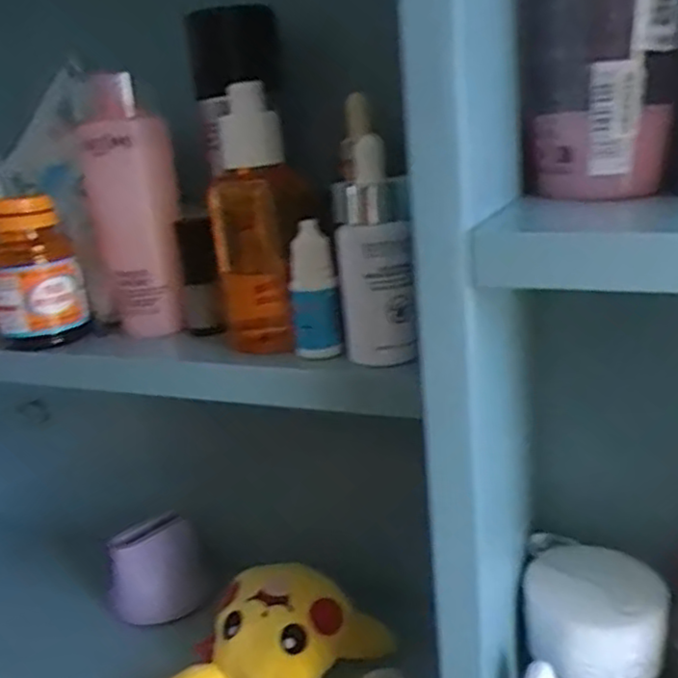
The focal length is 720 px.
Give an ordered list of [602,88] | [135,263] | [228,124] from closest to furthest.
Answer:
[602,88]
[228,124]
[135,263]

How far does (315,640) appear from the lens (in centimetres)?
37.9

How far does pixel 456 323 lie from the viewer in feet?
0.794

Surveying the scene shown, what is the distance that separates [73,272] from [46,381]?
5.9 centimetres

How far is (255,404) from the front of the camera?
0.320 m

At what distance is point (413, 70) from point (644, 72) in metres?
0.106

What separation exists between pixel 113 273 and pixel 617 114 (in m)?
0.244

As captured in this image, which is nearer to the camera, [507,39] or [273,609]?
[507,39]

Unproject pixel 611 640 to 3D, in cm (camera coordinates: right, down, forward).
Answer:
(12.2, 13.5, 32.1)

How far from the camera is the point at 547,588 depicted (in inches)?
13.75

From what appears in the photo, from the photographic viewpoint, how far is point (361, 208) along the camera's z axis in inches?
11.38

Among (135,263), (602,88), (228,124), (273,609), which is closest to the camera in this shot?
(602,88)

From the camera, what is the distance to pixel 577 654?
12.74 inches

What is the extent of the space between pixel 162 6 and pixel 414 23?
18.0 cm

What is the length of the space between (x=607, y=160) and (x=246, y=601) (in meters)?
0.294

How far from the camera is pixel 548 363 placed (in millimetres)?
366

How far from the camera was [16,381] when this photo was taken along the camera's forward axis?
37.9 cm

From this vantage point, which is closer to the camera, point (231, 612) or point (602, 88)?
point (602, 88)

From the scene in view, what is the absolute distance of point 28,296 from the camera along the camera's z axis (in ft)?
1.155

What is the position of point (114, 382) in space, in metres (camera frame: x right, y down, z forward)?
(-0.110, 0.021, 0.350)

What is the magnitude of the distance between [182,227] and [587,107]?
0.195 meters

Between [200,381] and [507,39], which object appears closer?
[507,39]

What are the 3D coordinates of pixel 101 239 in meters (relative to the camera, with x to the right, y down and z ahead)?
(-0.119, -0.050, 0.358)
